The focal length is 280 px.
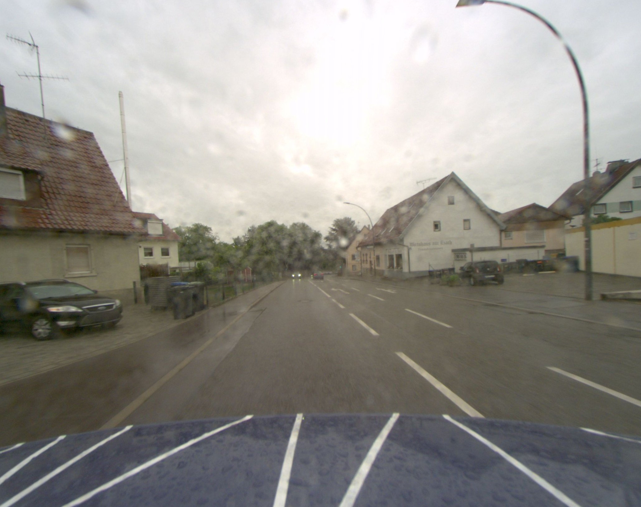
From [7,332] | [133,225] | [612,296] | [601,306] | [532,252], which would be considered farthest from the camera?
[532,252]

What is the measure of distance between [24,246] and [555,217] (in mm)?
39293

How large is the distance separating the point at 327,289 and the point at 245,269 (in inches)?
443

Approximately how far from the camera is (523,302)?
441 inches

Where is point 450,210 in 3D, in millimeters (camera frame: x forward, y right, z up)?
(30331, 13052, 4245)

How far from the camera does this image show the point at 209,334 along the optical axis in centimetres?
708

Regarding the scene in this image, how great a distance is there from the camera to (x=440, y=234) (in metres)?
30.2

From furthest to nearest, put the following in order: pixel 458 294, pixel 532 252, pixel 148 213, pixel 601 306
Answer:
pixel 148 213 > pixel 532 252 > pixel 458 294 > pixel 601 306

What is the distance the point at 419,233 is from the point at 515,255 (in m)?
8.43

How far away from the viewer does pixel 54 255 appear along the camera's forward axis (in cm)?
1055

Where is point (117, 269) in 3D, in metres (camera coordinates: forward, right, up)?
(12.51, -9.45, -0.75)

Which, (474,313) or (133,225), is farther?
(133,225)

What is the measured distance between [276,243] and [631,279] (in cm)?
6968

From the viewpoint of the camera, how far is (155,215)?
118 ft

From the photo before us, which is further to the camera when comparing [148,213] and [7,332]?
[148,213]

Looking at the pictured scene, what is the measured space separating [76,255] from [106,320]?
6.72 metres

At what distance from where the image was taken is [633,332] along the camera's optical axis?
6700 mm

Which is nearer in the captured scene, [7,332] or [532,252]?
[7,332]

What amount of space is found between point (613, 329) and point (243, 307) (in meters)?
11.0

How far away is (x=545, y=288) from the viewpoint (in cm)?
1478

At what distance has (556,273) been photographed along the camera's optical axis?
2087cm

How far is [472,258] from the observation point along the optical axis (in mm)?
27183

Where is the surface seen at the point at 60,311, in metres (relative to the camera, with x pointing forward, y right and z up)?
(6.30, -6.25, -1.39)
